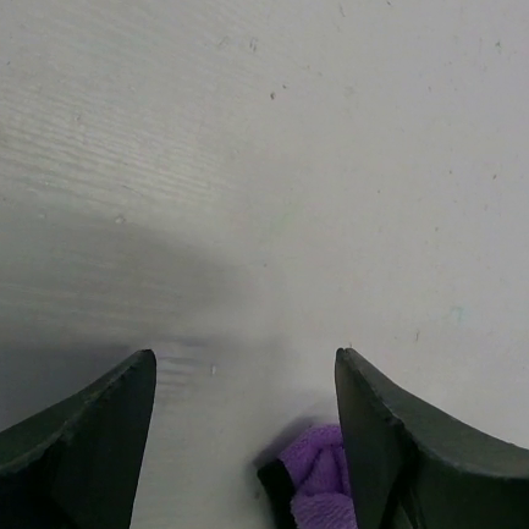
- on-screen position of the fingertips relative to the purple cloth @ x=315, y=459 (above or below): above
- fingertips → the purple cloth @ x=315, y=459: 8 centimetres
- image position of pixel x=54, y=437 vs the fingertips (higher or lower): lower
